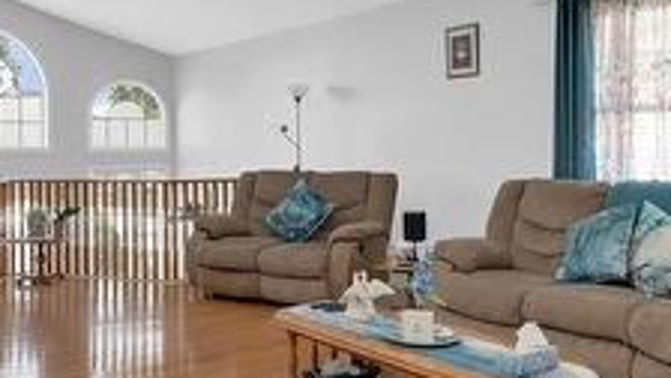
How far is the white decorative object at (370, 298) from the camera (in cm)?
316.0
